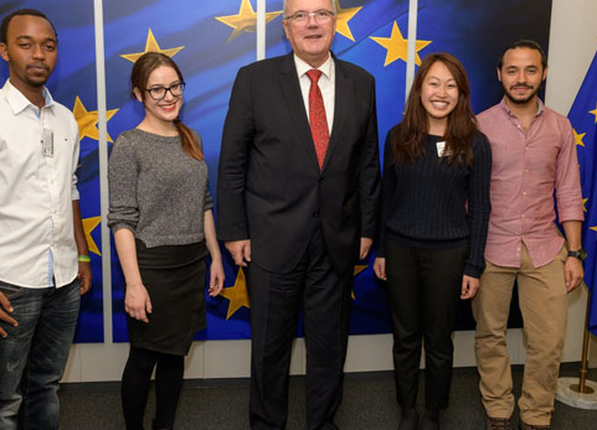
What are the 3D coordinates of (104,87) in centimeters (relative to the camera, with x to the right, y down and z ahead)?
(-94, -62, 285)

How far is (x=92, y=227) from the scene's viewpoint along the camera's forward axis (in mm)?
2947

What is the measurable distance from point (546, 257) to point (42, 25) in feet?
7.07

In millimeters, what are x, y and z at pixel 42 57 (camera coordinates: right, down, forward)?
(-840, -518, 1930)

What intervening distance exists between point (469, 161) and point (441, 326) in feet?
2.27

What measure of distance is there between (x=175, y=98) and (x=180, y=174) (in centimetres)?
29

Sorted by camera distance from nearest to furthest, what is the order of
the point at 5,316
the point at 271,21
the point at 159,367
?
1. the point at 5,316
2. the point at 159,367
3. the point at 271,21

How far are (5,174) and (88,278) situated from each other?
54 cm

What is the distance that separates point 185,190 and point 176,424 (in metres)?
1.25

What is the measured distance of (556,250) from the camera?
2.51 metres

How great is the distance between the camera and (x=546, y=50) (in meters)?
3.15

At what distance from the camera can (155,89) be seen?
6.97 ft

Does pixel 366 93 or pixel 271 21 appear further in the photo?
pixel 271 21

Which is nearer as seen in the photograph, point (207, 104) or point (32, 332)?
point (32, 332)

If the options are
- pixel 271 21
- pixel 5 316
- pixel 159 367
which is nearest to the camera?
pixel 5 316

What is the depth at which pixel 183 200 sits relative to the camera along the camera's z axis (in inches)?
84.5

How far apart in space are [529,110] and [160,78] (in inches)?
61.3

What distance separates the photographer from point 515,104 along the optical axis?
2513mm

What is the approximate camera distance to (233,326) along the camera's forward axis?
3113mm

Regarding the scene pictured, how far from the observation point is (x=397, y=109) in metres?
3.08

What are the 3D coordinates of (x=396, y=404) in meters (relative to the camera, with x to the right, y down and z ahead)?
(0.51, 0.98, 2.95)

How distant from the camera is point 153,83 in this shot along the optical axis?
2.12m

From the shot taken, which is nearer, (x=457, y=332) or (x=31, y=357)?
(x=31, y=357)
